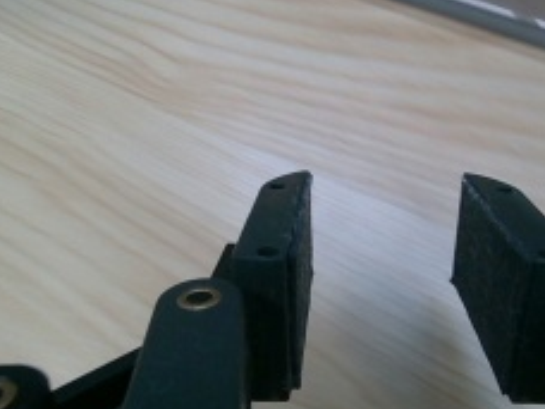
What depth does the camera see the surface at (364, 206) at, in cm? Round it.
about 13 centimetres
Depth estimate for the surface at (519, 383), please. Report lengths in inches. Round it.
about 3 inches
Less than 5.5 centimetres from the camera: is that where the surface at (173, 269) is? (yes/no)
no
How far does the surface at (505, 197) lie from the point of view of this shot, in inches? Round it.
about 3 inches
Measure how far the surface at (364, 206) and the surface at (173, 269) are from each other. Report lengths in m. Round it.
about 0.05 metres
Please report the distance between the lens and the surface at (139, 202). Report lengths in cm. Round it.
about 15 centimetres
